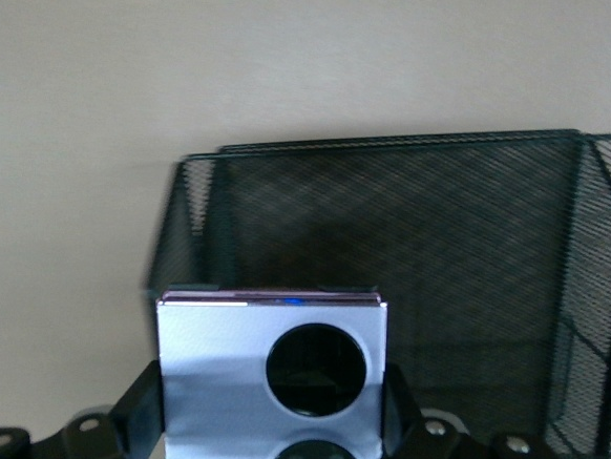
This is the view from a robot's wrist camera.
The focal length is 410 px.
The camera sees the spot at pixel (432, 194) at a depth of 0.277 m.
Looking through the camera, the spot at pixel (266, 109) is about 0.269 m away.
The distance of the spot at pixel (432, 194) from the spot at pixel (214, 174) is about 0.148 m.
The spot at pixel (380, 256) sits 0.290 m from the camera.
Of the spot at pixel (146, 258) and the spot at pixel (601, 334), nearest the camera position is the spot at pixel (601, 334).
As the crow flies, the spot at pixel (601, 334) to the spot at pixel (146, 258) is 0.306 m.
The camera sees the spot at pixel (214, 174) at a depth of 0.273 m.
